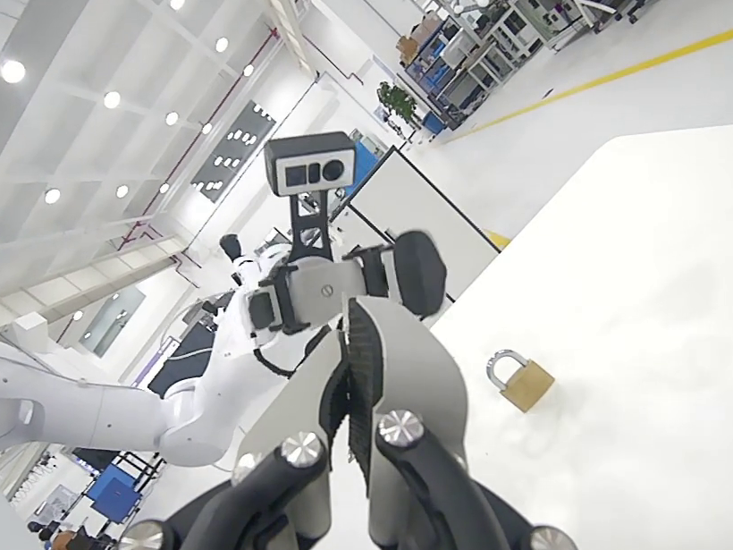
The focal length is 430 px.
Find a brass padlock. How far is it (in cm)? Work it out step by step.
Location: (520, 379)
Opposite edges: (502, 394), (531, 360)
Span in the image = √((531 - 502)² + (394 - 360)²) = 45 px
Physical span ≈ 4.2 cm
Depth = focal length · physical span / span in the image = 430 · 4.2 / 45 = 40.1 cm
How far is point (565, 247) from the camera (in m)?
0.547
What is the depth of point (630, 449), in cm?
29.4
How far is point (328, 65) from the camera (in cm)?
596.0
